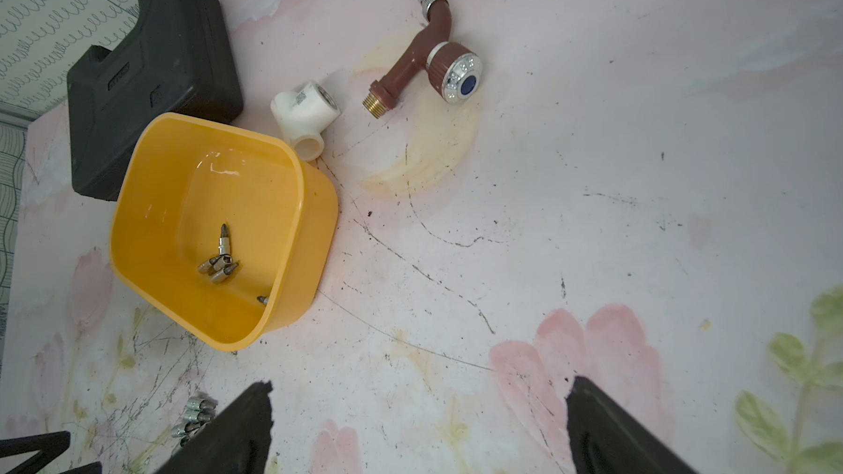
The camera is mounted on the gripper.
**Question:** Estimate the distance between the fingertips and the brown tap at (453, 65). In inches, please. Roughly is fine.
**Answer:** 8

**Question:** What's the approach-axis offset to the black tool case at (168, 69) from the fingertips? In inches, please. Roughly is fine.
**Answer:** 12

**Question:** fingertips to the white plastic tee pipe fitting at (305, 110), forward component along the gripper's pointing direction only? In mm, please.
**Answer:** 237

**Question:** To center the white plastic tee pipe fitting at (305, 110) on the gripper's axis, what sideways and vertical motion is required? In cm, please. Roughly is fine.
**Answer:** 10 to the left, 4 up

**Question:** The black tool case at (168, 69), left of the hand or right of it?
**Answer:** left

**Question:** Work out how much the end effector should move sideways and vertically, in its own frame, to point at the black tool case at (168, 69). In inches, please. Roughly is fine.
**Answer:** 10 to the left, 3 up

